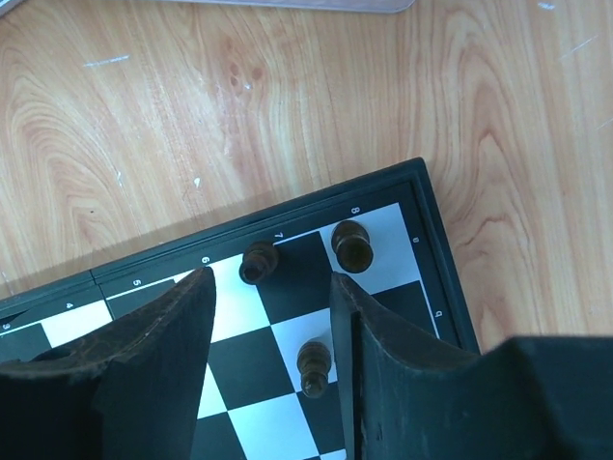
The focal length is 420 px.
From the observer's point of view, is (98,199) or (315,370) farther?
(98,199)

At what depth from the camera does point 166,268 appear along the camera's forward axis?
0.189 meters

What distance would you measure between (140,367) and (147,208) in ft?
0.473

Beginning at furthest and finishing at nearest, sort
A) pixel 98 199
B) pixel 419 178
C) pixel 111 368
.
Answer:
pixel 98 199 → pixel 419 178 → pixel 111 368

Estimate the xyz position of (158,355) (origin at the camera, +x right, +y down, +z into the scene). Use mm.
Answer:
(-31, 26, 85)

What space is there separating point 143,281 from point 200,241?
3.5 centimetres

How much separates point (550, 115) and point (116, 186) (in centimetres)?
20.8

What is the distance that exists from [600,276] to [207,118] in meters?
0.203

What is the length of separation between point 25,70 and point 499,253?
0.247m

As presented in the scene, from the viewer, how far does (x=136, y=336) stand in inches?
3.30

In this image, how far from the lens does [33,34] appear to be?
0.626 ft

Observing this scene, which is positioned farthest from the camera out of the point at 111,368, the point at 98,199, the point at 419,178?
the point at 98,199

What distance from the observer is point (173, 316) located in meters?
0.096

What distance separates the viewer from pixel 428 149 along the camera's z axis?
0.195 meters

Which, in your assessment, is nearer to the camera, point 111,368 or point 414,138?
point 111,368

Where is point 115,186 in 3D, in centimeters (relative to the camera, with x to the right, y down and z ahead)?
(-9.6, -2.2, 20.3)

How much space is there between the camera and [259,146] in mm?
197

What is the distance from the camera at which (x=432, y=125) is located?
7.60 inches

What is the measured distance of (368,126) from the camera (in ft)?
0.637

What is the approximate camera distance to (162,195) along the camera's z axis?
8.01 inches

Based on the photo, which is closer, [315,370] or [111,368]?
[111,368]

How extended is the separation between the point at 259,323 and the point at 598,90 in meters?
0.184

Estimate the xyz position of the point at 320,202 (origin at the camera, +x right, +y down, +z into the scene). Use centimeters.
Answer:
(0.6, -1.2, 17.9)
